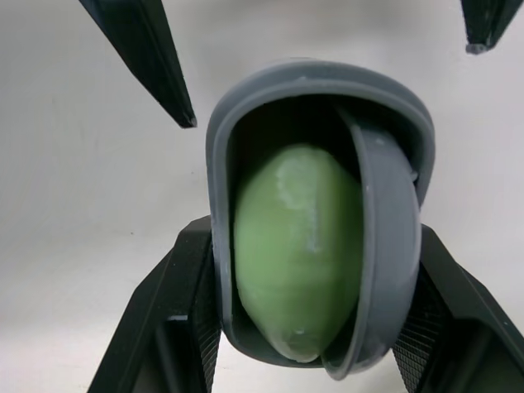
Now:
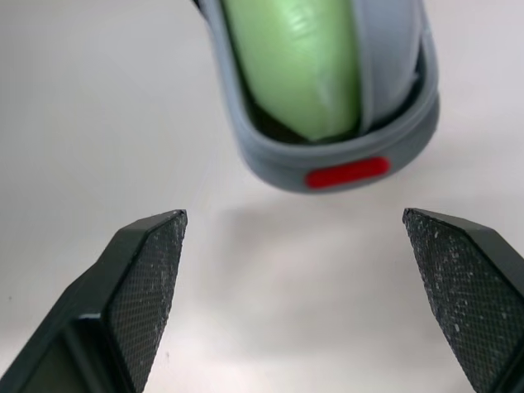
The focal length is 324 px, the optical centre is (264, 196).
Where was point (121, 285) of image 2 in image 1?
on the gripper
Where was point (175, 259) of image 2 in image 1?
on the gripper
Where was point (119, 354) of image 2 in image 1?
on the gripper
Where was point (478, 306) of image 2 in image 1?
on the gripper
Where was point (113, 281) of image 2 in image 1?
on the gripper
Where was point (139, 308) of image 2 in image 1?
on the gripper
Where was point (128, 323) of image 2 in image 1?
on the gripper
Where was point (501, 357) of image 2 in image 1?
on the gripper
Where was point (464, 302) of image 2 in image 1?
on the gripper
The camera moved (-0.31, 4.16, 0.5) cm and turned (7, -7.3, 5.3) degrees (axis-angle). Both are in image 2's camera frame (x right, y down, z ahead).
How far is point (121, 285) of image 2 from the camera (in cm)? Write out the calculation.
Match in image 1: it moves with the camera, so can't triangulate
Depth by eye ≈ 5.9 cm
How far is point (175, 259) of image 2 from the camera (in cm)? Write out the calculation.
Match in image 1: it moves with the camera, so can't triangulate
Depth by eye ≈ 9.1 cm
